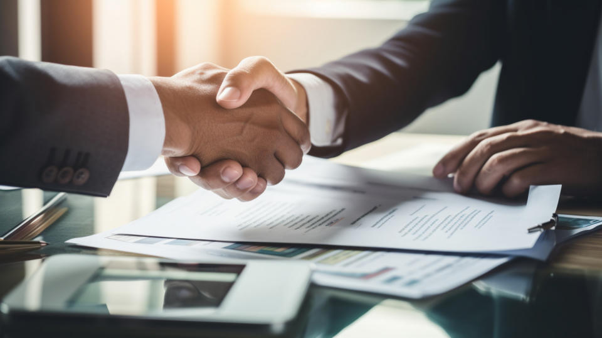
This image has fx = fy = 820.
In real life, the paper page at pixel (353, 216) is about 31cm long.
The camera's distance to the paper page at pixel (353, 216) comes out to 60cm.
